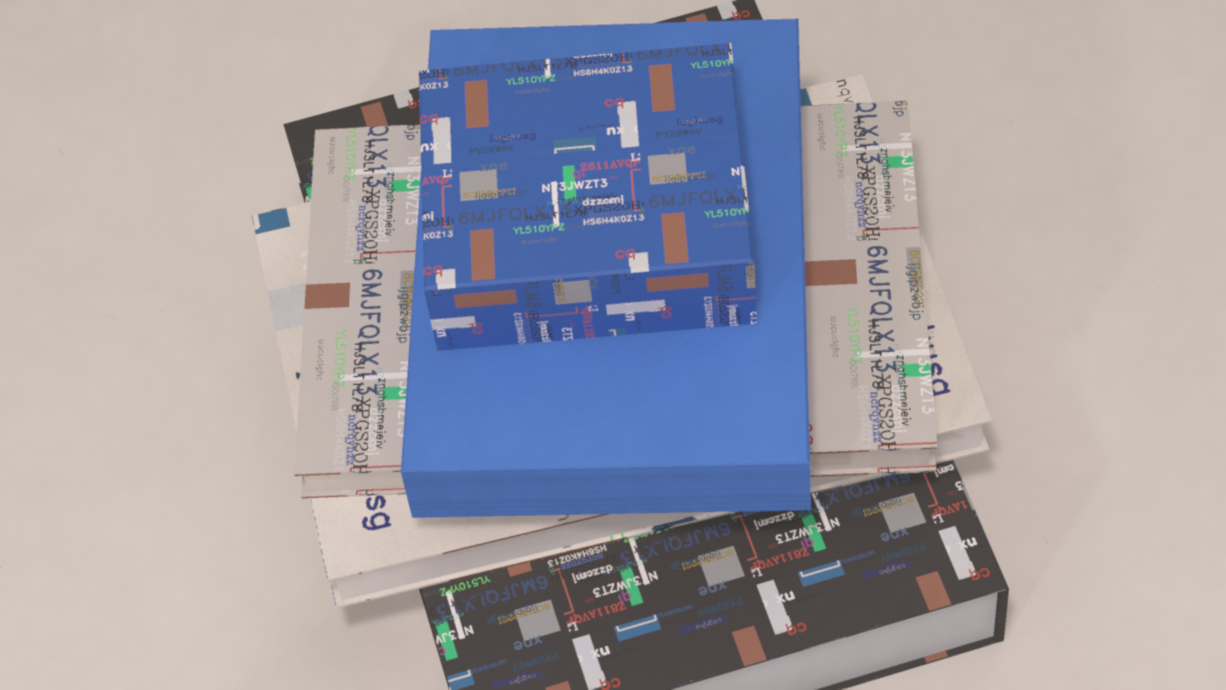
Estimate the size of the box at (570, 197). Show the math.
Real size ~ 8.6 cm
Endpoints: (422, 210), (745, 183)
Apparent size = sqrt((745 - 422)**2 + (210 - 183)**2) = 324 px
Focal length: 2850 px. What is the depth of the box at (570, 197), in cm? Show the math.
Distance from the camera = focal length * real size / apparent size = 2850 * 8.6 / 324 = 75.6 cm
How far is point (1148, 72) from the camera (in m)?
0.919
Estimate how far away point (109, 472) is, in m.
0.861
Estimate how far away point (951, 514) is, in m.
0.797
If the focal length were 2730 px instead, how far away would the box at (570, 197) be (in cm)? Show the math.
Distance from the camera = focal length * real size / apparent size = 2730 * 8.6 / 324 = 72.5 cm
